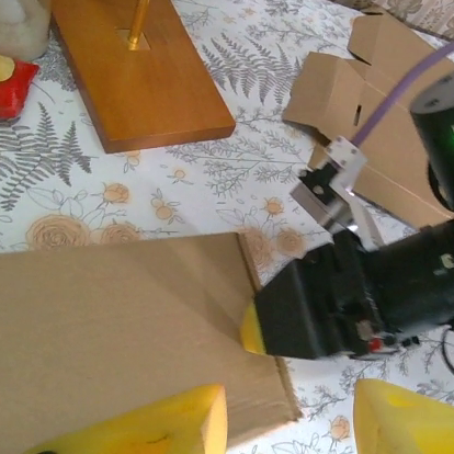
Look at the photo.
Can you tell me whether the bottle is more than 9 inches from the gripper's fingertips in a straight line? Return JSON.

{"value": true}

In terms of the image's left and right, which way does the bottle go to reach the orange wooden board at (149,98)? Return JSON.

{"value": "right"}

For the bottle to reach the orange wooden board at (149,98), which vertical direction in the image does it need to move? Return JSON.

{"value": "down"}

